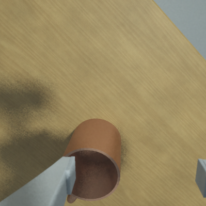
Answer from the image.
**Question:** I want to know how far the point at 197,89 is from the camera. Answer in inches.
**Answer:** Roughly 12.8in.

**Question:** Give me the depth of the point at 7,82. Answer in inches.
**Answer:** Roughly 13.7in.

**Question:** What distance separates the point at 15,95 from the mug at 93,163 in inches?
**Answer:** Roughly 6.1in.

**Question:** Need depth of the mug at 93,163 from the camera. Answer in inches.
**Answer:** Roughly 14.5in.

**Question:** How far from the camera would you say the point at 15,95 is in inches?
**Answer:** Roughly 13.9in.

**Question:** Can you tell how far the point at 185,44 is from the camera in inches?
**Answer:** Roughly 12.1in.

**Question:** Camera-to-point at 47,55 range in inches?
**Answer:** Roughly 13.0in.

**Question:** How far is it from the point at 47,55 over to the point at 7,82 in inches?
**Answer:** Roughly 2.9in.

